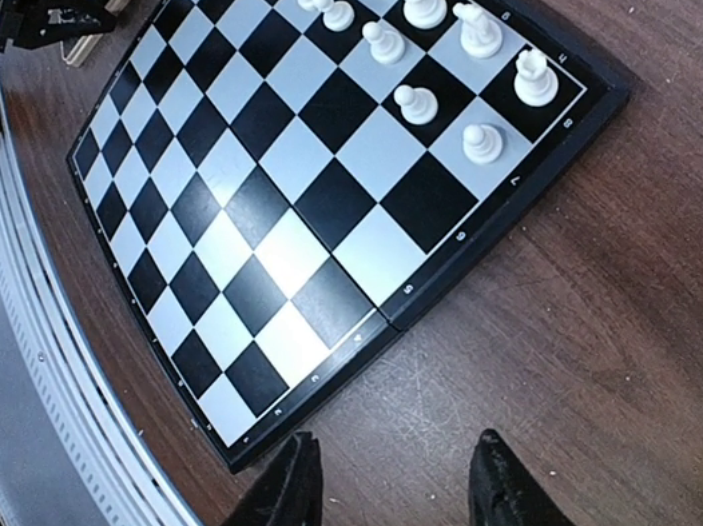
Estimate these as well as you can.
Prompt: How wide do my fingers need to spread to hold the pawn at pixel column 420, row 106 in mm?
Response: 15

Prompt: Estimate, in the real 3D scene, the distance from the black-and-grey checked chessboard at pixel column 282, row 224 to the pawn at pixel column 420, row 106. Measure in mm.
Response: 87

